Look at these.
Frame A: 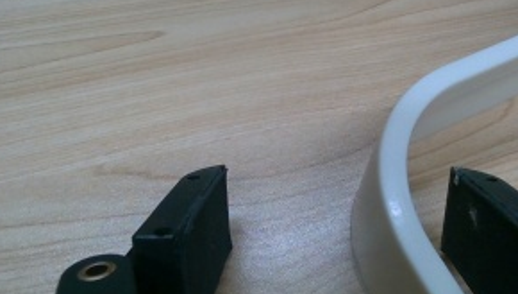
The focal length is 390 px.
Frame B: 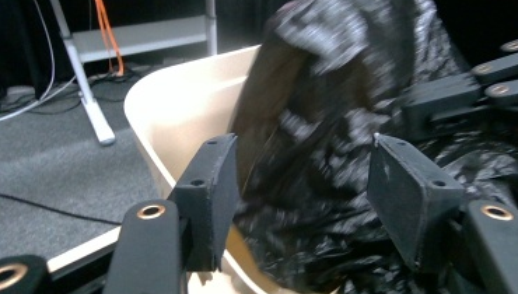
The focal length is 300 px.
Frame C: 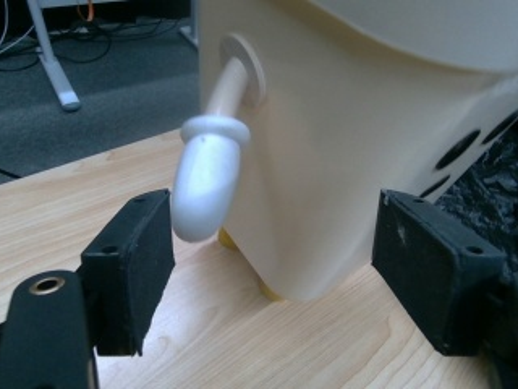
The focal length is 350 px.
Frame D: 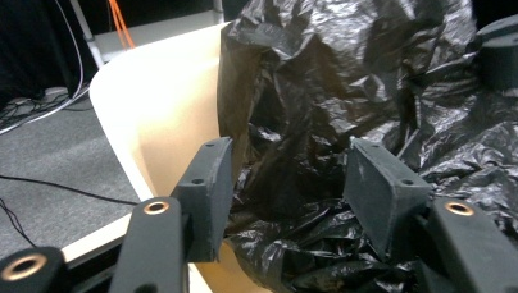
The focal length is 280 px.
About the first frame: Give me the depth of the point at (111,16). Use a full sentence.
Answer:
Seen from the camera, the point at (111,16) lies at a depth of 6.5 in.
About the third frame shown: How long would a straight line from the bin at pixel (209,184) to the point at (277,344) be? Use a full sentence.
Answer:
From the bin at pixel (209,184) to the point at (277,344) it is 8.8 in.
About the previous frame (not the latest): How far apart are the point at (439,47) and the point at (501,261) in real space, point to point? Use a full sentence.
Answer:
A straight line from the point at (439,47) to the point at (501,261) would be 3.1 in long.
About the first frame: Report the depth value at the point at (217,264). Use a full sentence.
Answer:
The point at (217,264) lies at roughly 3.2 in from the camera.
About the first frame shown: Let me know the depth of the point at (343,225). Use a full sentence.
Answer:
The distance from the camera to the point at (343,225) is 4.2 in.
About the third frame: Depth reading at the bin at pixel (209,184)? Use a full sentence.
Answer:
The bin at pixel (209,184) appears at a camera distance of 5.2 in.
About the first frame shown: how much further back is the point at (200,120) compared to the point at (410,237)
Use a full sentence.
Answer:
From the camera, the point at (200,120) is more distant than the point at (410,237) by 2.4 in.
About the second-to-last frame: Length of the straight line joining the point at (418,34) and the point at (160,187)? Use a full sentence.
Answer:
The distance of the point at (418,34) from the point at (160,187) is about 12.9 in.
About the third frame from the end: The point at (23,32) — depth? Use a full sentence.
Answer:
Seen from the camera, the point at (23,32) lies at a depth of 58.3 in.
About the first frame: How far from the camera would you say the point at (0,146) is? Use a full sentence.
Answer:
The point at (0,146) has a depth from the camera of 5.1 in.
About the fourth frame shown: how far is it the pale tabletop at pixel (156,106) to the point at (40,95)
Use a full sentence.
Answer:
A string stretched from the pale tabletop at pixel (156,106) to the point at (40,95) would measure 78.1 in.
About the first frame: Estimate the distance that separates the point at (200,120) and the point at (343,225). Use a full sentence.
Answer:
The straight-line distance between the point at (200,120) and the point at (343,225) is 2.3 in.
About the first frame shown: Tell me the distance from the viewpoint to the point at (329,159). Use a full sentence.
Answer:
The z-distance from the camera to the point at (329,159) is 4.7 in.
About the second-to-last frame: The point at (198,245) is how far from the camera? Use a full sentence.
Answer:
The point at (198,245) is at a depth of 14.1 in.
